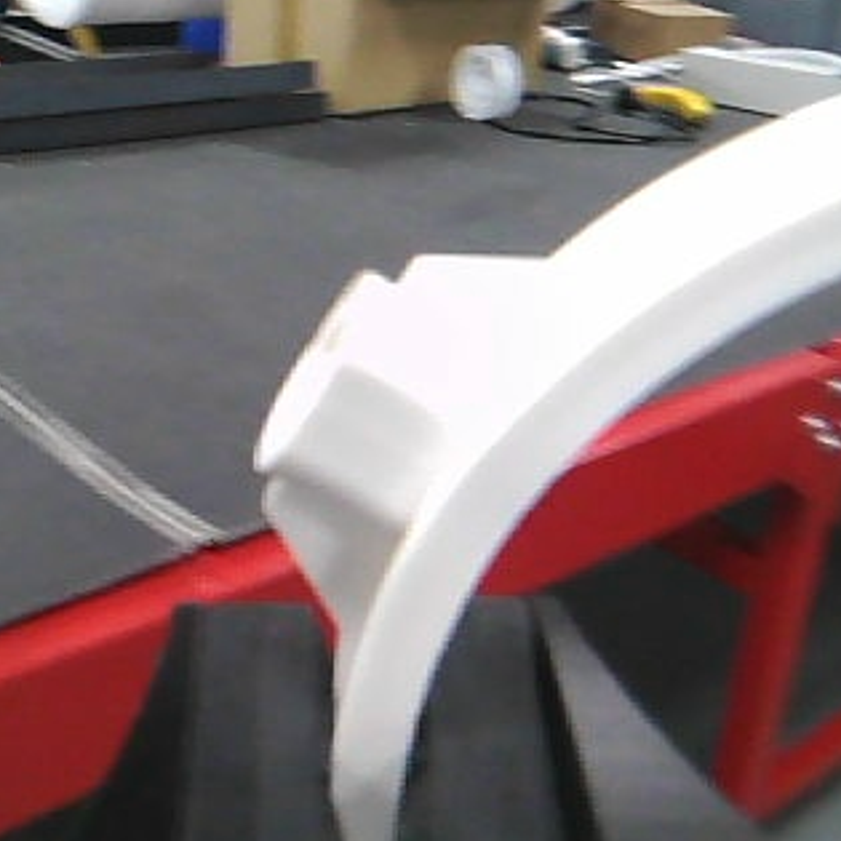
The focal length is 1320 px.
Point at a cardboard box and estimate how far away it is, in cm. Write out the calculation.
Location: (639, 22)
Edge pixels: (591, 26), (732, 26)
Apparent size = 732 − 591 = 141 px
Real size ≈ 23.4 cm
Depth = focal length × real size / apparent size = 1320 × 23.4 / 141 = 219.1 cm
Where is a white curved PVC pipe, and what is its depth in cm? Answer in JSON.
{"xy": [455, 383], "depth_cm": 10.1}
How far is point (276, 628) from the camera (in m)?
0.113
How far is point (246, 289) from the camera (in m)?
1.152
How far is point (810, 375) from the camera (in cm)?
105.1
